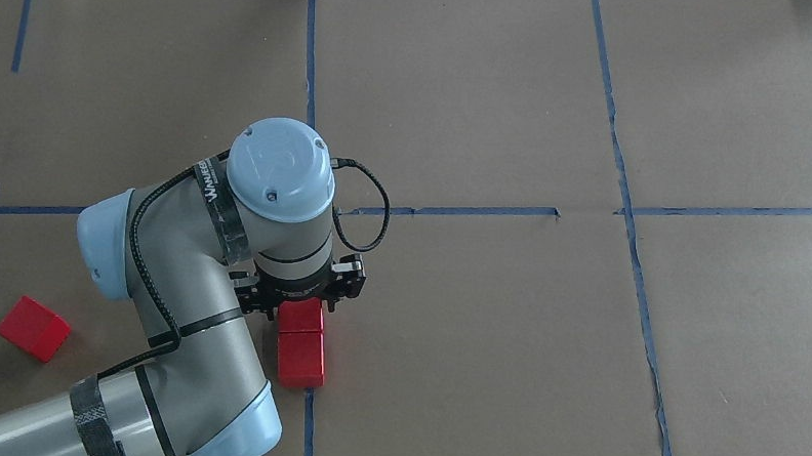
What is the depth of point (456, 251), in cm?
88.4
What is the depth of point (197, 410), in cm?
51.8
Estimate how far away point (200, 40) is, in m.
0.986
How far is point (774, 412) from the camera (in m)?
0.815
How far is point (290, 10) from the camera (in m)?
1.008
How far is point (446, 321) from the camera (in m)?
0.849
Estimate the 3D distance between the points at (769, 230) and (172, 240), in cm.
76.1
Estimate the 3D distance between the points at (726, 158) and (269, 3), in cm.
65.1
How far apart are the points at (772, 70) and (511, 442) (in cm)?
64.7
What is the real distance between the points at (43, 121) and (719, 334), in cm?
88.4
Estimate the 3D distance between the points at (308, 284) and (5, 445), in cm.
28.8
